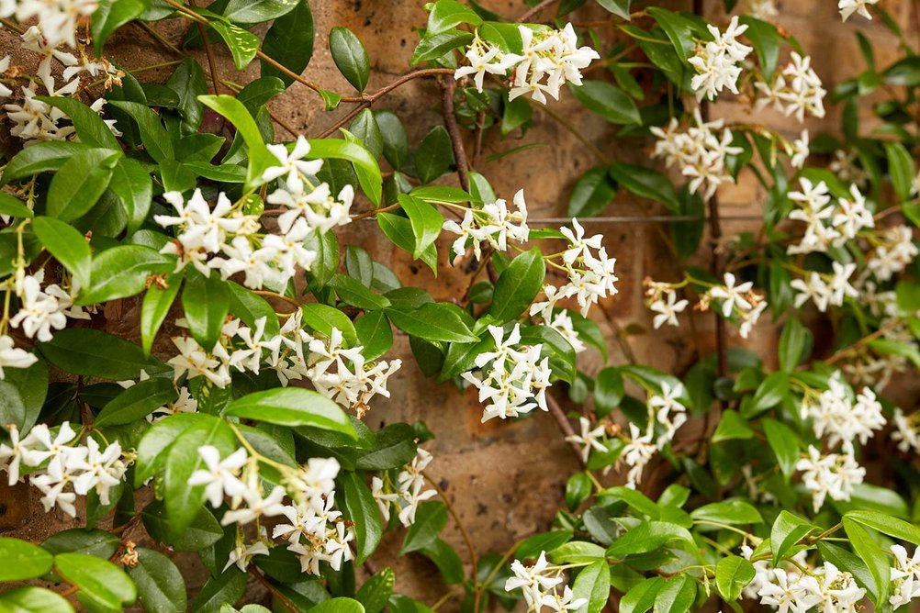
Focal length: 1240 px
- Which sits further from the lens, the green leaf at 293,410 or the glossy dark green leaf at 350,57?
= glossy dark green leaf
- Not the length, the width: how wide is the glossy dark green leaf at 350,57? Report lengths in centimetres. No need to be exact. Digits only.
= 2
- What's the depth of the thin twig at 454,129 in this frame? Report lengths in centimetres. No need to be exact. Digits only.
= 77
